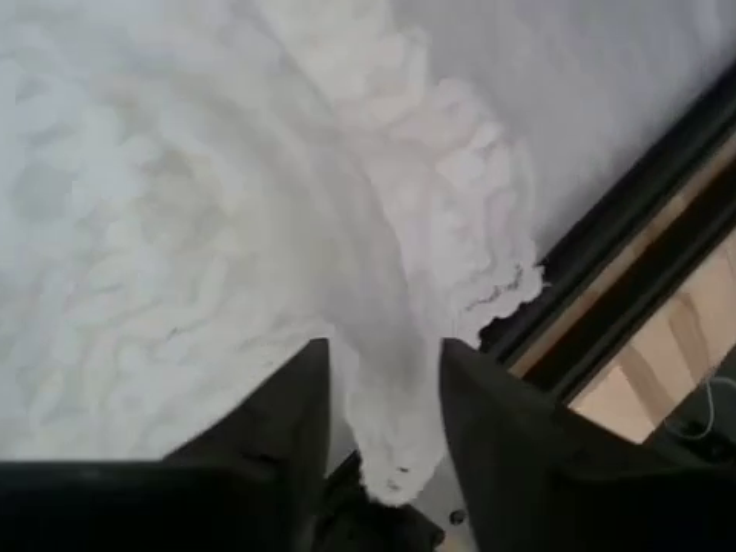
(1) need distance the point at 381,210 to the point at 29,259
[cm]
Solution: 13.4 cm
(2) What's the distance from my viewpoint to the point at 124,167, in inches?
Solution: 6.4 in
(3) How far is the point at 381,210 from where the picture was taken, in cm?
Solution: 21.5 cm
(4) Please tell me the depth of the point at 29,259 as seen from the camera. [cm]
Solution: 16.1 cm
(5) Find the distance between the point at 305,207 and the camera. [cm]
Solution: 19.8 cm
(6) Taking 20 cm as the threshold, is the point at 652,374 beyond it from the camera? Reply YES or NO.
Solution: YES
